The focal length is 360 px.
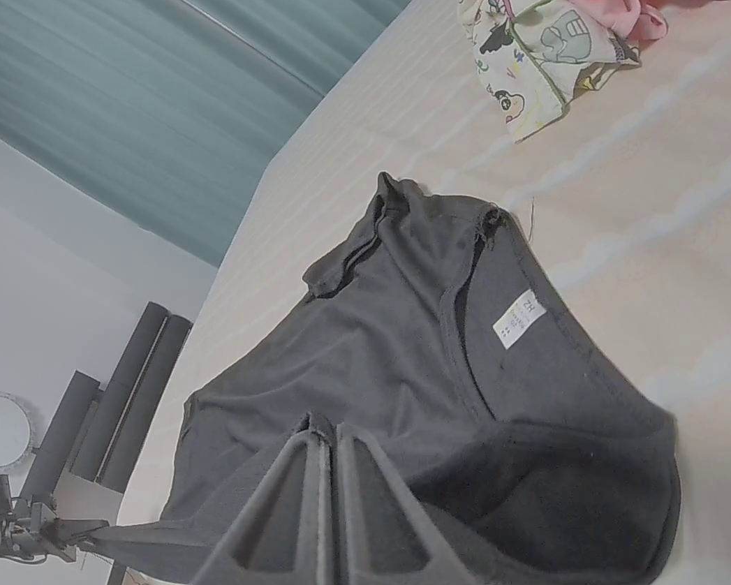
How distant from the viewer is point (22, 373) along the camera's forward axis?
1597mm

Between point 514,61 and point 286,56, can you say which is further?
point 286,56

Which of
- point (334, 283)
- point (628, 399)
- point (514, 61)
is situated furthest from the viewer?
point (334, 283)

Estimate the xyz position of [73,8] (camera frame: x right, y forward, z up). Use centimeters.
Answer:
(-137.3, 105.3, 132.6)

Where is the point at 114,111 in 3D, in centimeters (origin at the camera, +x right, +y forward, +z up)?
(-136.3, 153.3, 96.8)

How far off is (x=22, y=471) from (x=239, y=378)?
2255mm

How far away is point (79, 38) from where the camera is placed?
1.180 m

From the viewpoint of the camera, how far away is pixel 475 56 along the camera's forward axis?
0.998ft

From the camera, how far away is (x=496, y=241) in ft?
0.810

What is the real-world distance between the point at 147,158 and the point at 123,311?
3.336ft

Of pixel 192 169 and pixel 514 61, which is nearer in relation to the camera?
pixel 514 61

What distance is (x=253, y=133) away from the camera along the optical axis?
1.707m

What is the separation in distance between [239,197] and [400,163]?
1.880 m

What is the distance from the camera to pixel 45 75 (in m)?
1.291

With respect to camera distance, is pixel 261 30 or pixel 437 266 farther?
pixel 261 30

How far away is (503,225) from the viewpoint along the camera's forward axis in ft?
0.812

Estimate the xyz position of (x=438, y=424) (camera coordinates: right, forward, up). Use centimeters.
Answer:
(4.1, 19.9, -7.4)

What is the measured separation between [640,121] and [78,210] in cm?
277.6

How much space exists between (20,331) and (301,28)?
2348mm

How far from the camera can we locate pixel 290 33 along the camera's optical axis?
1293 mm

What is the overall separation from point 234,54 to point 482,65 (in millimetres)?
1531

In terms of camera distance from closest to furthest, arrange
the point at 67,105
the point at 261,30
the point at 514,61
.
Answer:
the point at 514,61
the point at 261,30
the point at 67,105

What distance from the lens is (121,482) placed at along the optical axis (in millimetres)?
1691
